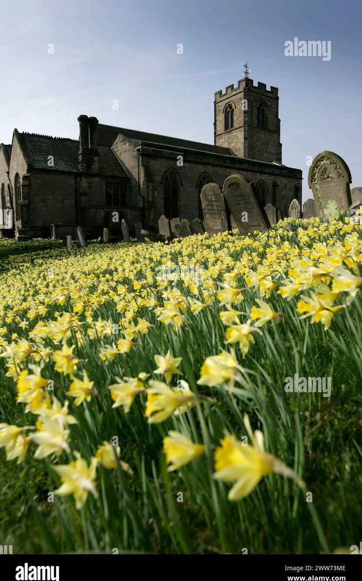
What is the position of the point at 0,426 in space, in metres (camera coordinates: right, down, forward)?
(-0.52, 0.39, 1.02)

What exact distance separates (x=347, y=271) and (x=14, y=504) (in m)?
1.52

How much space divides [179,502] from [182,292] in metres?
2.26

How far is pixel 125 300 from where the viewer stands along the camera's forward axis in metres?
3.46

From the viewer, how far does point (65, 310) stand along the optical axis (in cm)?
432

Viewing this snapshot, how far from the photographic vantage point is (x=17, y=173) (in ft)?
94.1

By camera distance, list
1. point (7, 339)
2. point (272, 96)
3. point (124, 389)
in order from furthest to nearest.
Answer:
1. point (272, 96)
2. point (7, 339)
3. point (124, 389)

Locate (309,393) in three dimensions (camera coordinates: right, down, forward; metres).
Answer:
(0.55, 0.44, 1.53)

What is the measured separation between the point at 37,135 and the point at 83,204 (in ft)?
24.0

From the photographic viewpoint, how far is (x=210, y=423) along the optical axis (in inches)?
42.3

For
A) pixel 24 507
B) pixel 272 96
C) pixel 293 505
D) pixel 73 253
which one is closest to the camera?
pixel 293 505

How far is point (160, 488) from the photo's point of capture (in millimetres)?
1334

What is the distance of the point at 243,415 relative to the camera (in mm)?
1570

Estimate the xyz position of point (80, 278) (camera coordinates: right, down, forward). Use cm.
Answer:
(-186, -22, 658)

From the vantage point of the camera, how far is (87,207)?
26920 mm

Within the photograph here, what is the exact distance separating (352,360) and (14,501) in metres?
1.51

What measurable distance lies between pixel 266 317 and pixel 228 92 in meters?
49.0

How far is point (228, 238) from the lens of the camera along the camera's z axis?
28.3ft

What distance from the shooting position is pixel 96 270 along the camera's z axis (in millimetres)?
7212

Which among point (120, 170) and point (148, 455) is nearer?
point (148, 455)

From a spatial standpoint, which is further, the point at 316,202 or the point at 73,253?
the point at 73,253

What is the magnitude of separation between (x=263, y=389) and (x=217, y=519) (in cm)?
67

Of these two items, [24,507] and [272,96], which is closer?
[24,507]
